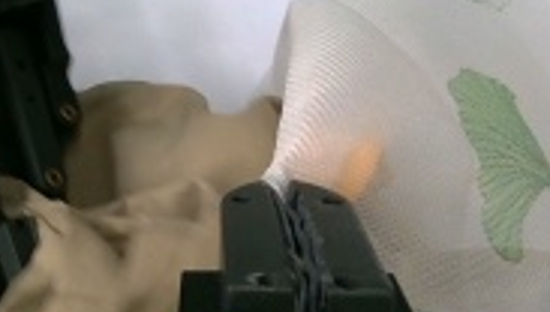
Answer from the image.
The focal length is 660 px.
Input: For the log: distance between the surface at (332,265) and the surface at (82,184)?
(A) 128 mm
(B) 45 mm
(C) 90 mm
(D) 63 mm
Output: (A)
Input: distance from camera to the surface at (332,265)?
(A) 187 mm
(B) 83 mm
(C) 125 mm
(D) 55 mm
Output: (B)
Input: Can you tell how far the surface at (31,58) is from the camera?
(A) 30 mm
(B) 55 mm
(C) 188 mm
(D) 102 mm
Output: (C)
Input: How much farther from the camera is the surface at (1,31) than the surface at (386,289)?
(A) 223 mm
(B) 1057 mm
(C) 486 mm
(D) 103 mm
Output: (D)
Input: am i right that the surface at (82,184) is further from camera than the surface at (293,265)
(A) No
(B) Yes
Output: (B)
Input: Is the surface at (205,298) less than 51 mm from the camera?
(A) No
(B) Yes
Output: (A)
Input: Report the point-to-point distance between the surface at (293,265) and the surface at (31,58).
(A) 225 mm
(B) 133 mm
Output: (B)
